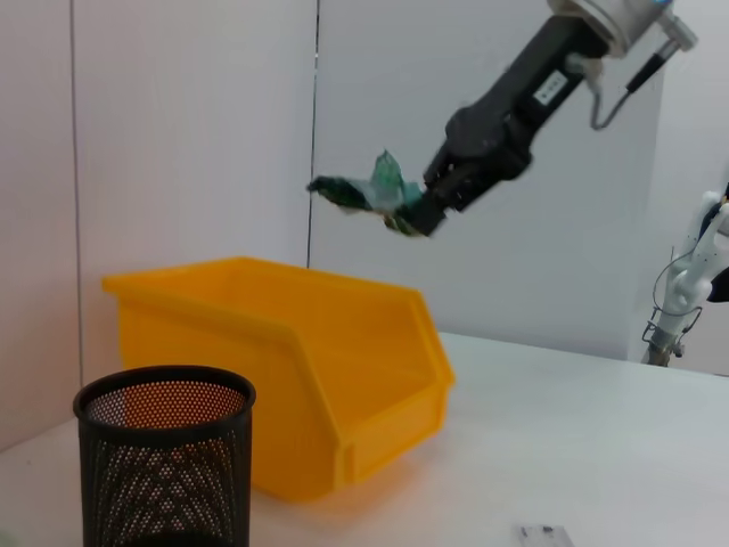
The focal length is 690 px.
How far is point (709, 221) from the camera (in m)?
1.848
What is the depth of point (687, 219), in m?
2.379
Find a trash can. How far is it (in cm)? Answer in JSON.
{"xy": [163, 430], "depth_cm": 29.0}
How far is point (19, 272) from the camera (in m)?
0.475
